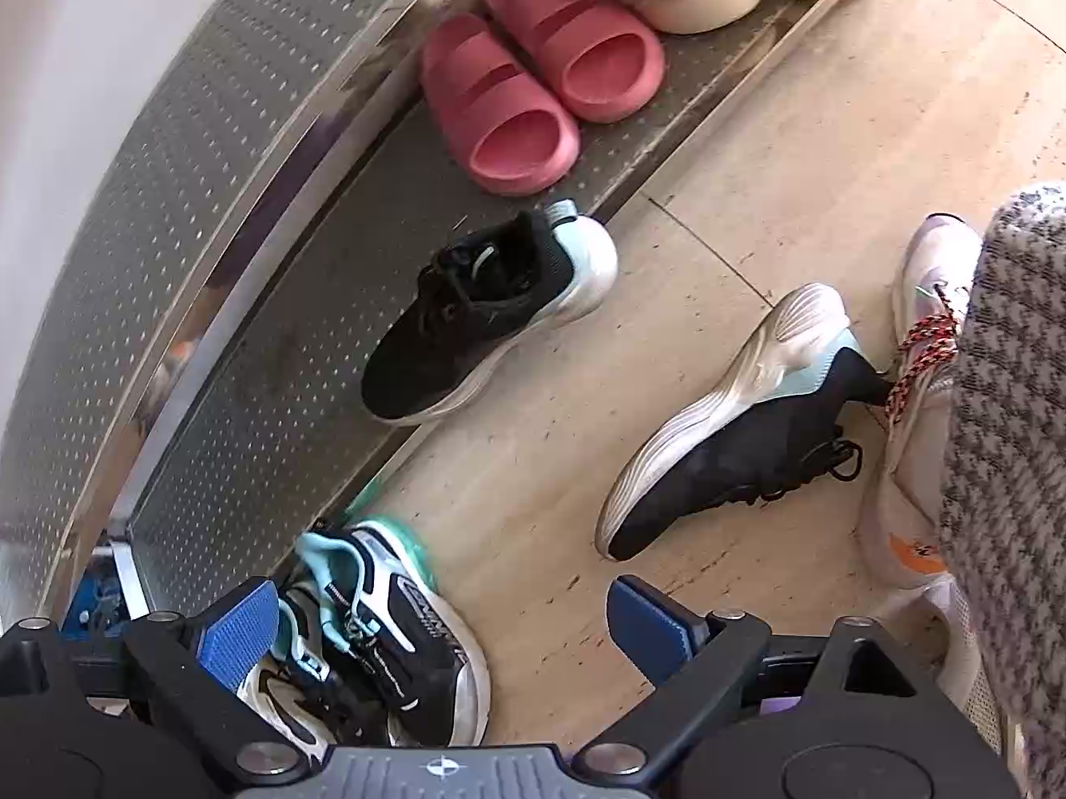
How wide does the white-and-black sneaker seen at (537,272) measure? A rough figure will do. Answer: 3 inches.
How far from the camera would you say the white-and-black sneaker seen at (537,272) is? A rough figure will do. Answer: 15 inches.
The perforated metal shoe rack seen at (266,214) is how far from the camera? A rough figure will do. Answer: 12 inches.
